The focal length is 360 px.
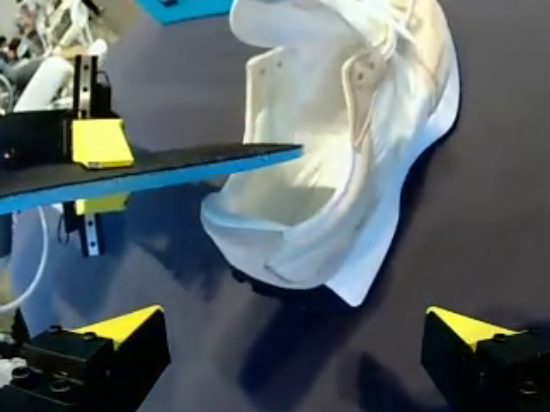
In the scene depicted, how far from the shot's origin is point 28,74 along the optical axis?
8.230ft

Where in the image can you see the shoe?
(348, 131)

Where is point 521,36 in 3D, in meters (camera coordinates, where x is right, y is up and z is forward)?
(0.219, 0.149, 0.237)

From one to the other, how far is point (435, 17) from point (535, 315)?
0.766ft

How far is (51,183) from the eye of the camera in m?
0.11

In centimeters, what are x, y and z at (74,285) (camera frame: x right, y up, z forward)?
(-29.8, -12.0, 46.4)

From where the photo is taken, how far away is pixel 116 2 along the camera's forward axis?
365.3cm

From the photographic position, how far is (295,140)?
0.788ft

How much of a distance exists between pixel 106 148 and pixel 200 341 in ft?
0.71

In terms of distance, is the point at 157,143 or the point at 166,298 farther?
the point at 157,143

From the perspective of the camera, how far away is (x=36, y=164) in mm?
207

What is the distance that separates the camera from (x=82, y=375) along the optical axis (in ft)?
0.20

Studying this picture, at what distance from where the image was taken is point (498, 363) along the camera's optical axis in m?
0.07

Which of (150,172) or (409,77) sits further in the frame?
(409,77)

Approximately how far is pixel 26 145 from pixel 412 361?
0.972 ft

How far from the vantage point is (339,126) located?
0.23 m

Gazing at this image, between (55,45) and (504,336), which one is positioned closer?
(504,336)

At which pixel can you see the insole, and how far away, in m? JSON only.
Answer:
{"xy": [68, 191], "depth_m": 0.113}

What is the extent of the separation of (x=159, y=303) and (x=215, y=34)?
0.39 meters
